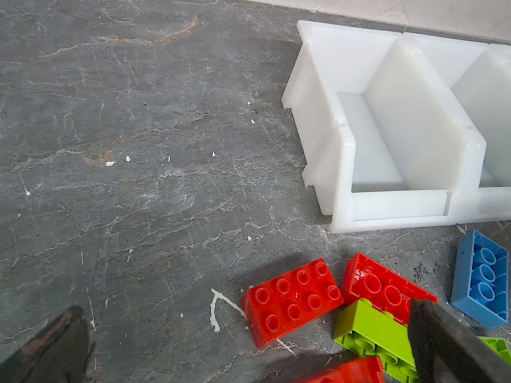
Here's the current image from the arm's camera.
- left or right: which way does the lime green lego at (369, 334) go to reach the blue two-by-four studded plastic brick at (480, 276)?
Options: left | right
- right
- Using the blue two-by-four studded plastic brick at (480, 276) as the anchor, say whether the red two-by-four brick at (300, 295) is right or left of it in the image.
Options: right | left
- left
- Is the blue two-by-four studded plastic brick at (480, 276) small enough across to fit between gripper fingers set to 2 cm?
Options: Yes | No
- No
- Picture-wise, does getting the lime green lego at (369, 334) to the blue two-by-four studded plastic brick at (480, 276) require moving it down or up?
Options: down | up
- up
